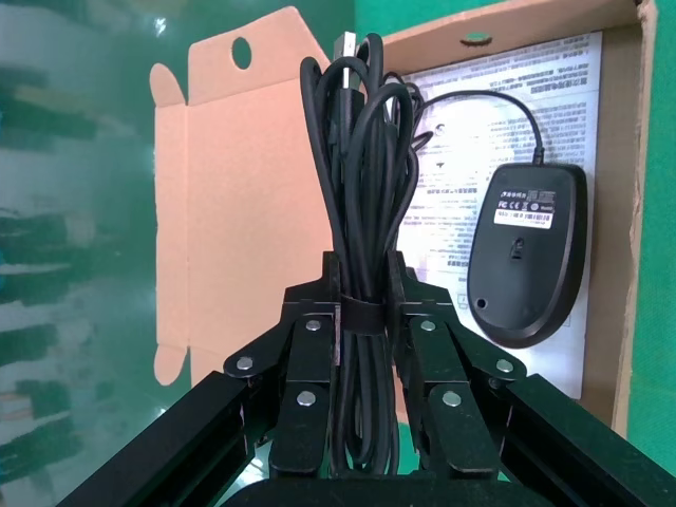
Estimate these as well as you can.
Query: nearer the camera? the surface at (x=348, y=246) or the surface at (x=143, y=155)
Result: the surface at (x=348, y=246)
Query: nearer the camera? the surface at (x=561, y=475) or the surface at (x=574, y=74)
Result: the surface at (x=561, y=475)
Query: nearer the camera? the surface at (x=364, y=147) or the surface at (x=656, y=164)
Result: the surface at (x=364, y=147)
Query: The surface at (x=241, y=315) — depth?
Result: 0.431 meters
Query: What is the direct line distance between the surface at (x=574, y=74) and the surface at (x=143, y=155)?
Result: 0.483 meters
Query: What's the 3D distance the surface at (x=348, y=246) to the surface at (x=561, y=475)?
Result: 0.089 meters
